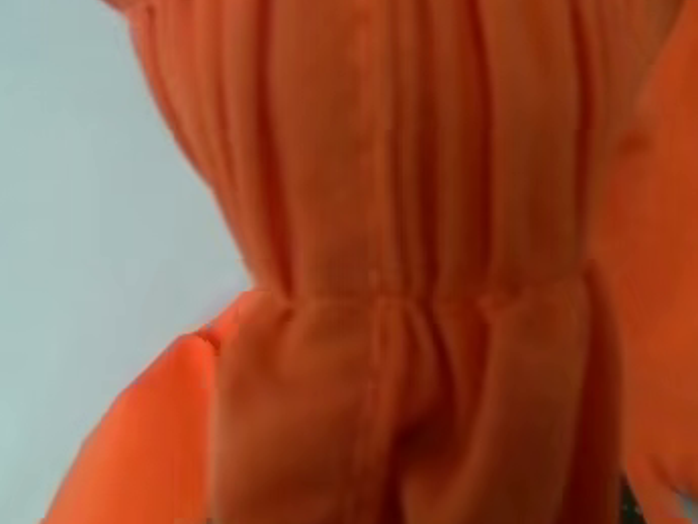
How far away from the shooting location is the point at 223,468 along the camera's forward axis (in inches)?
2.89

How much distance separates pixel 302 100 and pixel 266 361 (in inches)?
0.94

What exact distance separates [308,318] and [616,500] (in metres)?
0.032

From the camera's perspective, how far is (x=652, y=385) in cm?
18.3

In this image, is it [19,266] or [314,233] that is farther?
[19,266]

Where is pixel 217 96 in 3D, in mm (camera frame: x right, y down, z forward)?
(-12, -15, 72)

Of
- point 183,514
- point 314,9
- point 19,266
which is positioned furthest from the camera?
point 19,266

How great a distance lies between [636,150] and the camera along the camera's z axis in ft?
0.646

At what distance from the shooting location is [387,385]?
0.071 meters

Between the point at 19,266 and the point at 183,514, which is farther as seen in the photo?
the point at 19,266

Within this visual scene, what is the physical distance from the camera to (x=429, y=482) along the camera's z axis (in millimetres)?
72

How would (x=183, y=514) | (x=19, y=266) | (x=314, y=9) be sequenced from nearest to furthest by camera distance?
(x=314, y=9), (x=183, y=514), (x=19, y=266)

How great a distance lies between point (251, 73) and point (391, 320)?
25 mm

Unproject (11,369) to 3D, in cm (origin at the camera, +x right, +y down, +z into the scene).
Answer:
(-11.5, 3.7, 26.8)

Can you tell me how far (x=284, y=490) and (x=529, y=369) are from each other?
0.024 metres

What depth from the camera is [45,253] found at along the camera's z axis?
282 mm

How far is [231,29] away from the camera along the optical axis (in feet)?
0.229

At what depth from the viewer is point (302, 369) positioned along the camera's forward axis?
0.073 m

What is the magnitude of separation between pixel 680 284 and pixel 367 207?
0.144 meters

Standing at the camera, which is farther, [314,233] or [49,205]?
[49,205]

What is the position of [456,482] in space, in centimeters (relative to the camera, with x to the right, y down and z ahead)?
(0.9, 1.9, 7.1)

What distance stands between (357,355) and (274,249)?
12 millimetres

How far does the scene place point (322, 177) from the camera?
0.071 m
